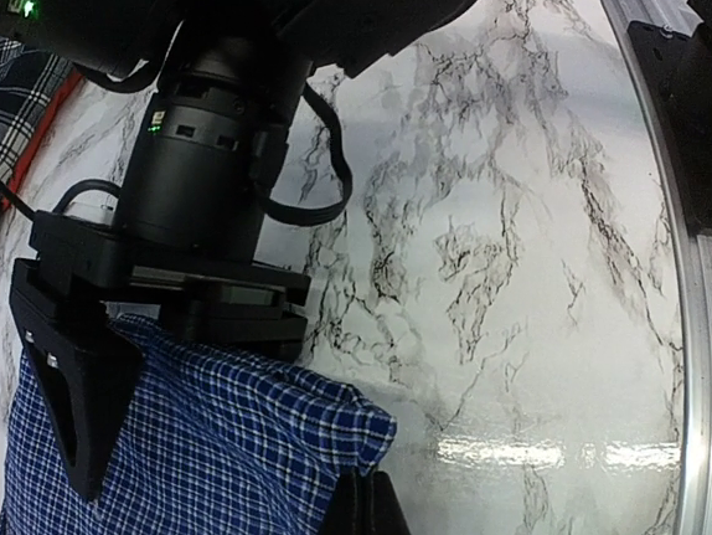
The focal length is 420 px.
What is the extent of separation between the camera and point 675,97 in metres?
0.209

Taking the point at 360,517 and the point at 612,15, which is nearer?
the point at 360,517

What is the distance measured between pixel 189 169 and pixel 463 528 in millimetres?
180

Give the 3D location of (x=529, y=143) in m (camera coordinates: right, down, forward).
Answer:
(0.101, -0.073, 0.224)

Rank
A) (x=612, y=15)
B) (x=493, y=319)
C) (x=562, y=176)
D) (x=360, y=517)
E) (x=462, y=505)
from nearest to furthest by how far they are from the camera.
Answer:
1. (x=360, y=517)
2. (x=462, y=505)
3. (x=493, y=319)
4. (x=562, y=176)
5. (x=612, y=15)

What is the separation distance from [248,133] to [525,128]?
173 millimetres

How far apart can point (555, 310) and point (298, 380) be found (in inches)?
5.06

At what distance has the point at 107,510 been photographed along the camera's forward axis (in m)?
0.170

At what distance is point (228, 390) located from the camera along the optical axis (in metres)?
0.140

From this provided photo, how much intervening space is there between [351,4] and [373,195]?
0.137 meters

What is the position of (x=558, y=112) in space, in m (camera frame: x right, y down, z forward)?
(0.127, -0.098, 0.230)

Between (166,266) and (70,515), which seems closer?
(166,266)

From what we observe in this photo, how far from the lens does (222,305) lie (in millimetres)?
134

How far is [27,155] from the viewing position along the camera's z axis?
283mm

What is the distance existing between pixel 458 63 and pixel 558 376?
0.207 m

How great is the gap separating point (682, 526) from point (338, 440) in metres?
0.185

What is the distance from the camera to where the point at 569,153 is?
218mm

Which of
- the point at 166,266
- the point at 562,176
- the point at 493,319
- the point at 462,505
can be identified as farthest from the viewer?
the point at 562,176

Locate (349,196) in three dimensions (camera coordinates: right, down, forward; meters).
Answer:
(-0.004, -0.038, 0.225)

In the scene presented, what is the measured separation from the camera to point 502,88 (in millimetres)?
242

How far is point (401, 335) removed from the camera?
7.64 inches

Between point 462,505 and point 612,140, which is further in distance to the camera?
point 612,140

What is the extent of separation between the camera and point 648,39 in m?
0.243
